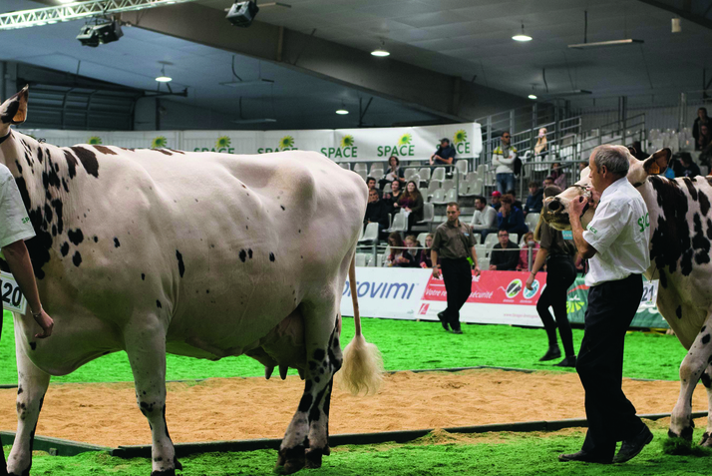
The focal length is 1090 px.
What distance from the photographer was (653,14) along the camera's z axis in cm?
2721

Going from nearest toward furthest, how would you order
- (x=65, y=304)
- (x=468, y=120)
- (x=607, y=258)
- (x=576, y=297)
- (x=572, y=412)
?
(x=65, y=304), (x=607, y=258), (x=572, y=412), (x=576, y=297), (x=468, y=120)

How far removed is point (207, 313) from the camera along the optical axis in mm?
6394

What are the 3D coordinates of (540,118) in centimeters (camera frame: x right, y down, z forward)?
(658, -426, 3891)

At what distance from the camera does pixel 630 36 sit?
2964cm

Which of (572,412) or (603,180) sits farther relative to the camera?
(572,412)

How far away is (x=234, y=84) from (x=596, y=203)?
33667mm

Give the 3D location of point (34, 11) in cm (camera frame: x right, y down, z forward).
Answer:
(-792, -558, 2679)

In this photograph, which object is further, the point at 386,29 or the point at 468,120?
the point at 468,120

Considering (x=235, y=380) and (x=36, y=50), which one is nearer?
(x=235, y=380)

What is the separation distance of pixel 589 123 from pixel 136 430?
104 ft

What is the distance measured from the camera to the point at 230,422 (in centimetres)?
840

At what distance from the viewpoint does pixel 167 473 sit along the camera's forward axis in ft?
19.0

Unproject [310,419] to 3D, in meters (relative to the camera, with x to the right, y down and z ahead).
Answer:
(-0.28, 1.12, 6.79)

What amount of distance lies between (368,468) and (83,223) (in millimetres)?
2248

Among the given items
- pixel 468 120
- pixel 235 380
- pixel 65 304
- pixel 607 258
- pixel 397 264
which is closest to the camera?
pixel 65 304

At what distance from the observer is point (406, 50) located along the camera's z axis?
111 feet

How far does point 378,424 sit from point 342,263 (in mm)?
1586

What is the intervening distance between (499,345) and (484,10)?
45.8 ft

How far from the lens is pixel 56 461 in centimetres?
654

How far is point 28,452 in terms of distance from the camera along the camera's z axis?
18.9ft

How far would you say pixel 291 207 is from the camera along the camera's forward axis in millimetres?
6939

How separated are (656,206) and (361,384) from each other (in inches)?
95.0
